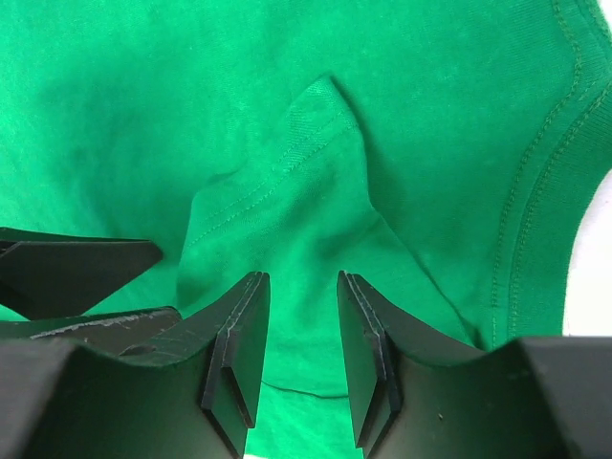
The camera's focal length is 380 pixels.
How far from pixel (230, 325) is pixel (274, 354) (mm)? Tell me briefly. Somewhere around 138mm.
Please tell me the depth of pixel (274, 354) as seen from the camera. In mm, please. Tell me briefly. Approximately 218mm.
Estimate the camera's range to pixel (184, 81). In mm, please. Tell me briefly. Approximately 176mm.
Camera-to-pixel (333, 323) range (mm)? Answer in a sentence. Its depth is about 194mm.
